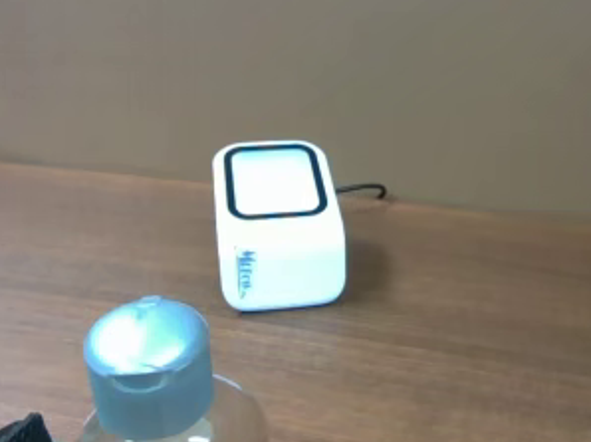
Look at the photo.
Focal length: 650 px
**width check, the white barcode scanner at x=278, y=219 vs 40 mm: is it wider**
yes

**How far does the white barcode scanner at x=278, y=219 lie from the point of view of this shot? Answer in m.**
about 0.464 m

